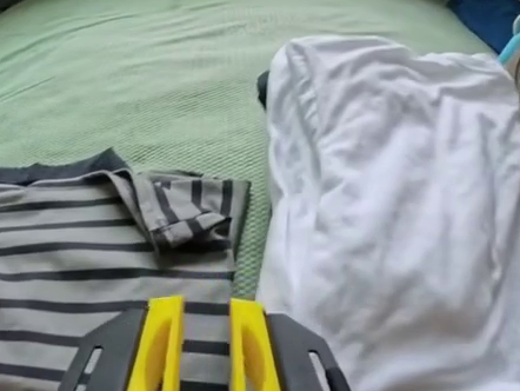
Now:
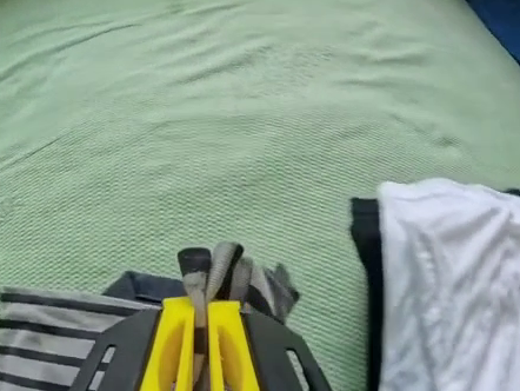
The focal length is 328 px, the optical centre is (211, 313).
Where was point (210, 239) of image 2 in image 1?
[149, 128]
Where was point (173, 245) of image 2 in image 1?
[117, 133]
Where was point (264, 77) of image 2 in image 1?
[230, 40]
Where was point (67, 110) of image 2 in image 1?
[66, 63]
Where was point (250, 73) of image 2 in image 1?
[219, 38]
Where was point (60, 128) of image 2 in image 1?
[57, 73]
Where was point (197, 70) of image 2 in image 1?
[176, 37]
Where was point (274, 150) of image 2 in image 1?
[223, 77]
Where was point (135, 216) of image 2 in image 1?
[94, 117]
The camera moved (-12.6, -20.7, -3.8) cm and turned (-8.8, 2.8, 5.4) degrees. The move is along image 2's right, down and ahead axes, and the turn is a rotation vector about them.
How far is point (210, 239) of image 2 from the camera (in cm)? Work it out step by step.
In image 1: (149, 128)
Lens distortion: too large to triangulate
Estimated depth ≈ 39.0 cm
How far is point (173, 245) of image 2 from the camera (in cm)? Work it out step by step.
In image 1: (117, 133)
Lens distortion: too large to triangulate
Estimated depth ≈ 39.2 cm
